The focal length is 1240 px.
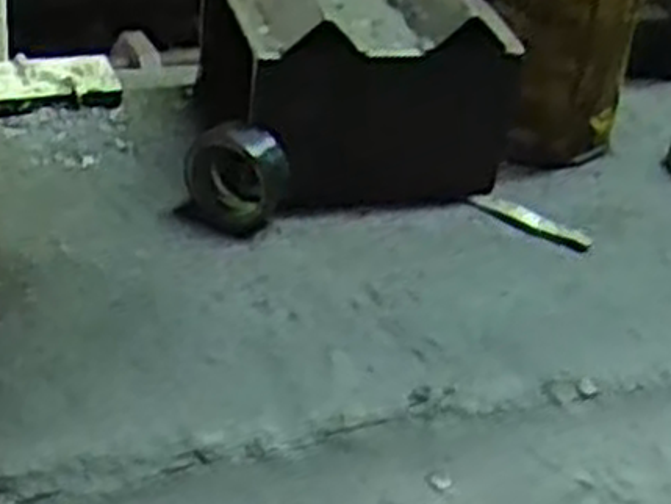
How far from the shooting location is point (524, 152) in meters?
0.606

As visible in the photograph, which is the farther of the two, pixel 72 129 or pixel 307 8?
pixel 72 129

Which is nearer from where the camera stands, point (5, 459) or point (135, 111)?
point (5, 459)

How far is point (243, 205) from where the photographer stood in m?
0.535

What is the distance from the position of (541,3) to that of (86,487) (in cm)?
30.7

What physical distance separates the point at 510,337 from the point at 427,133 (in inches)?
4.40

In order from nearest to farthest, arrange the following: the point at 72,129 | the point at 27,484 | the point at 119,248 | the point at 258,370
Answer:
the point at 27,484
the point at 258,370
the point at 119,248
the point at 72,129

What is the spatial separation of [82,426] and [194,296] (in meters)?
0.084

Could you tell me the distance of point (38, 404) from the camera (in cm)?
42.6

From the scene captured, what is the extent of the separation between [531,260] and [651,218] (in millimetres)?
75

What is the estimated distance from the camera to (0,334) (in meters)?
0.456

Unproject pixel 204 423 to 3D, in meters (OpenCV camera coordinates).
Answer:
(-0.046, 0.059, 0.431)

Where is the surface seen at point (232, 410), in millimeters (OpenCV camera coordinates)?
(-36, 56, 439)

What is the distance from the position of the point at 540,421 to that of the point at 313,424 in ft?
0.268

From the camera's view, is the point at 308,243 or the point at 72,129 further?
the point at 72,129

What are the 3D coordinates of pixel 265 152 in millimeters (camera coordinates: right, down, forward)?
(-30, -42, 520)

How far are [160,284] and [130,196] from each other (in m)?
0.073

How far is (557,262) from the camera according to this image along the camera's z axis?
54.1 cm

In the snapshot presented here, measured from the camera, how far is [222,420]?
43.4cm

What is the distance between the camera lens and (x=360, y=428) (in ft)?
1.433

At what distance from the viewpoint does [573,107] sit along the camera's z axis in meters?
0.596

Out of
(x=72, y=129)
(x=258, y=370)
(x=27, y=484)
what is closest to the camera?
(x=27, y=484)

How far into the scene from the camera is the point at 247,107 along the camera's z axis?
0.524 m
